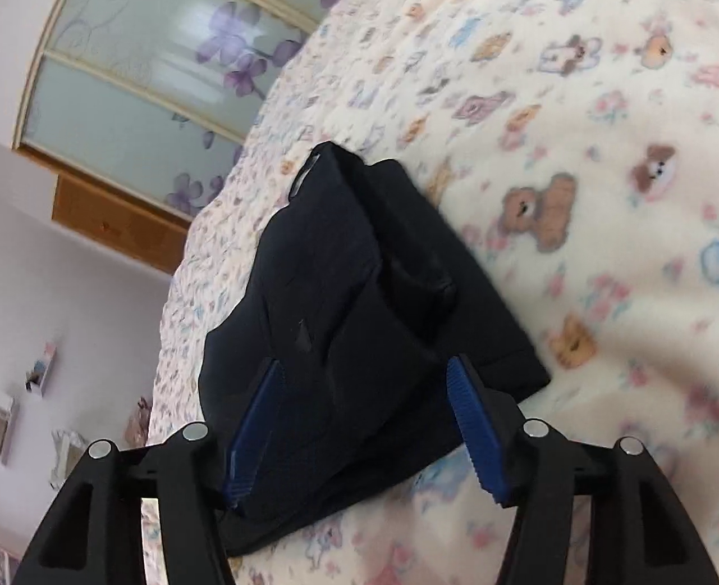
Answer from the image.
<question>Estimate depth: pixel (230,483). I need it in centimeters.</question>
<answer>About 6.6 cm from the camera.</answer>
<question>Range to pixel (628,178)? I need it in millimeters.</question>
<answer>94 mm.</answer>
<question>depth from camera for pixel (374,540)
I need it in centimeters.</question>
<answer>It's roughly 14.0 cm from the lens.</answer>
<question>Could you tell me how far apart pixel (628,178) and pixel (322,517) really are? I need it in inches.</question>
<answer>roughly 8.9 in</answer>
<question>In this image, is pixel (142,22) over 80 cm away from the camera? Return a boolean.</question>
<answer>true</answer>
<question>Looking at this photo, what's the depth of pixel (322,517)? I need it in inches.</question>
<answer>6.8 in, roughly.</answer>
